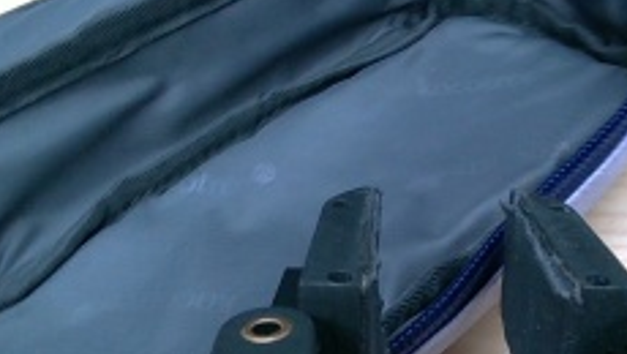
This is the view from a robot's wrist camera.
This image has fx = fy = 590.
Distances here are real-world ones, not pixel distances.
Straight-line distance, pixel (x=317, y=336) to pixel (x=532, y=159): 124 millimeters.
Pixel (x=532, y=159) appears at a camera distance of 173 millimeters.
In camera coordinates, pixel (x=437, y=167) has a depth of 179 millimeters.
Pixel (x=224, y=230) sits 181 millimeters from the camera.
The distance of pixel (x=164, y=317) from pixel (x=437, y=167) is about 90 millimeters.
